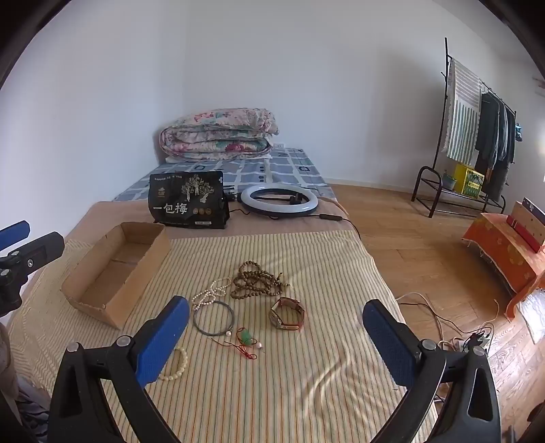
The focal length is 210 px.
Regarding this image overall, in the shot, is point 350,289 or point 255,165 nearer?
point 350,289

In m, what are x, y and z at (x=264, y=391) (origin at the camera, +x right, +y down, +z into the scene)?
(-0.014, 0.210, 0.229)

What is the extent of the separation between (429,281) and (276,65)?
182.8 centimetres

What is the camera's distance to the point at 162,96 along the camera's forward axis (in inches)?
41.34

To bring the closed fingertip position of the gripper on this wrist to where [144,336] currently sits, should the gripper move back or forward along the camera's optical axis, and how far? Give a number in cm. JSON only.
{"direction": "back", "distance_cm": 6.2}

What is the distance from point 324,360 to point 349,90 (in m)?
1.881

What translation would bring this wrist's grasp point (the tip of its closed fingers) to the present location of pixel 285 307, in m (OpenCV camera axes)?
(0.019, 0.088, 0.226)

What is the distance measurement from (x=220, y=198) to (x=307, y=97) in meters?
1.440

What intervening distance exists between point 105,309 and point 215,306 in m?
0.197

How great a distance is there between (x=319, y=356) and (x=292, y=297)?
12.5 cm

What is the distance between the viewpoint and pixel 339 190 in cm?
173.6

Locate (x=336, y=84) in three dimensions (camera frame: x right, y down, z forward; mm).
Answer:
(512, -1266, 1348)

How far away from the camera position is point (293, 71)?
129.9 cm

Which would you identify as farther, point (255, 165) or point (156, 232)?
point (255, 165)

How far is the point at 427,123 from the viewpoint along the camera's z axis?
1.437 metres

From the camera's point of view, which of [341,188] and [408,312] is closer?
[408,312]

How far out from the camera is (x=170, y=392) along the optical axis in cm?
20.7

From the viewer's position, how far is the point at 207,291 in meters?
0.371

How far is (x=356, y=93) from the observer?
4.519 ft

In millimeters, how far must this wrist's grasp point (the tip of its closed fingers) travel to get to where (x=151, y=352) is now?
83

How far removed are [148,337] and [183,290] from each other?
1.083 ft

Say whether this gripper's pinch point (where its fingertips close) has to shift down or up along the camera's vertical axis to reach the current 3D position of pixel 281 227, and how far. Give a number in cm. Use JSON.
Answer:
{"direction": "up", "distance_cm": 6.2}

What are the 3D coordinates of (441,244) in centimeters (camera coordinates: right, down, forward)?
(115.2, 5.5, 111.0)

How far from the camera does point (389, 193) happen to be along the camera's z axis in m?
1.776

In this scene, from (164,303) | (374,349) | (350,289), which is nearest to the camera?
(374,349)

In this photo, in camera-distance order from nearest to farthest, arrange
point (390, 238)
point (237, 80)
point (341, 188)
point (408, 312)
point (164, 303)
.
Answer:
point (164, 303), point (408, 312), point (390, 238), point (237, 80), point (341, 188)

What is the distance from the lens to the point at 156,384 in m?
0.213
